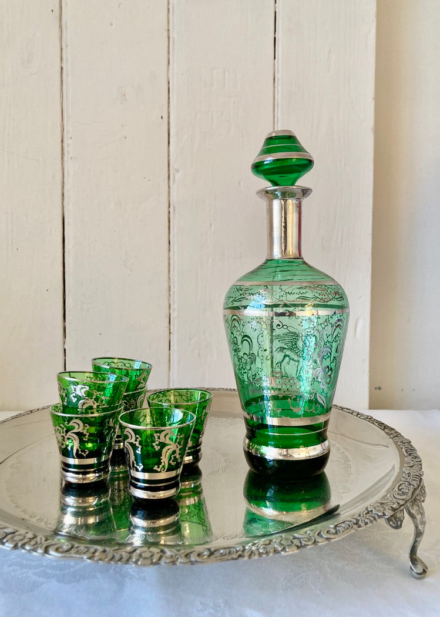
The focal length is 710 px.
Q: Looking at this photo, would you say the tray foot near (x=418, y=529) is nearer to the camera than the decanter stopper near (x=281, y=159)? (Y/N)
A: Y.
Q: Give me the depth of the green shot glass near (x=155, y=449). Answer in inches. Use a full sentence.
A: The camera sees the green shot glass near (x=155, y=449) at a depth of 18.1 in.
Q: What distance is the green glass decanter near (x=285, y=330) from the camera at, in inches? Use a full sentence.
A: Seen from the camera, the green glass decanter near (x=285, y=330) lies at a depth of 20.0 in.
